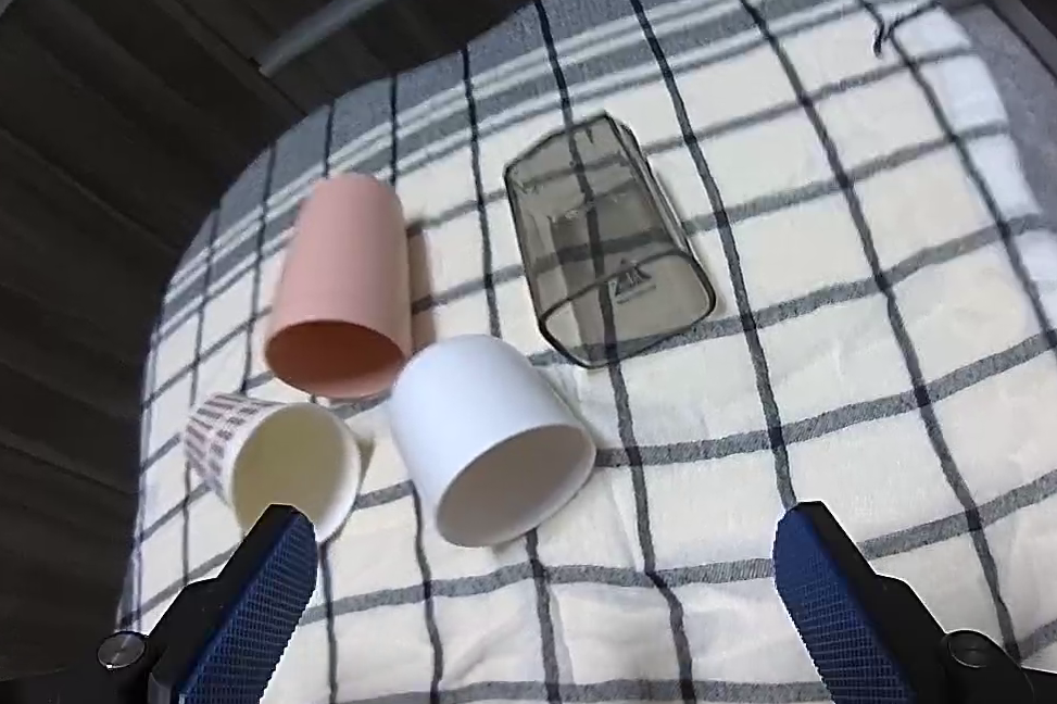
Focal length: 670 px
What's the white cup at [487, 440]'s width? Round it. Write numbers in words. -> Eight centimetres.
Locate a pink cup with one point. -> [340, 293]
Find a smoky square cup and give the pixel. -> [606, 255]
